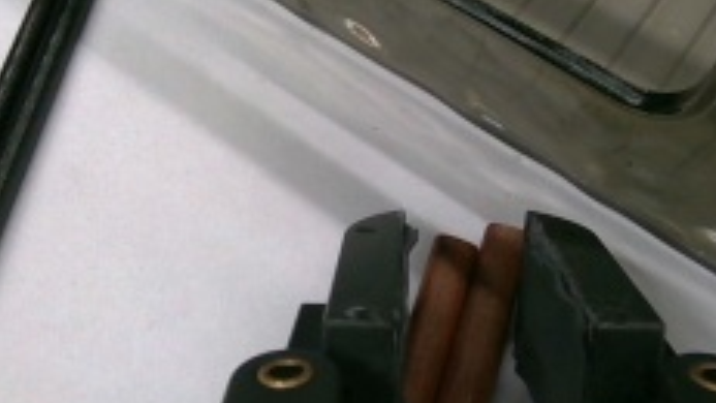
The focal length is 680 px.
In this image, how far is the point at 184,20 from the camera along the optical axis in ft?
0.451

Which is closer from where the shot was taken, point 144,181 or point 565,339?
point 565,339

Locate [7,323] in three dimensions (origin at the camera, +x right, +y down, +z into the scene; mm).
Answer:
(-58, 21, 115)

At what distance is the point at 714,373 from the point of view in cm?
6.4

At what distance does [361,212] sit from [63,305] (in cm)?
5.2

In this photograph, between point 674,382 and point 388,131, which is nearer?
point 674,382

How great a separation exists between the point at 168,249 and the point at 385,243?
0.049 m

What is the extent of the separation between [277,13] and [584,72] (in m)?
0.068

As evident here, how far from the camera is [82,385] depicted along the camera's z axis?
110 millimetres

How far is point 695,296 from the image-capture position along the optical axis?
108 mm

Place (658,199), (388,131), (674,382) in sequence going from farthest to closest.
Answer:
(388,131)
(658,199)
(674,382)

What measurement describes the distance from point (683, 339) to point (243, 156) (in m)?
0.082

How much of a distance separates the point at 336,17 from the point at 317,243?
42mm

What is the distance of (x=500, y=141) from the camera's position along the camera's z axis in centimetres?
12.1

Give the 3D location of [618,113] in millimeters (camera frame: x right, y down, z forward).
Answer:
(36, -12, 92)

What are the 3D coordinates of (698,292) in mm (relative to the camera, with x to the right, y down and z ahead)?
(56, 15, 108)

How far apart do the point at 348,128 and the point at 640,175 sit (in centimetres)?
5.1

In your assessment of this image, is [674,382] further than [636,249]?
No

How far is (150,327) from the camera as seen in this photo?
113 mm

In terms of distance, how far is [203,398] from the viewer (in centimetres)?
10.7

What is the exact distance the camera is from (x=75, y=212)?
0.402 ft

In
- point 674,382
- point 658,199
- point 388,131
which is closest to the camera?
point 674,382

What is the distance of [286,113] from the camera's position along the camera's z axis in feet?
0.416
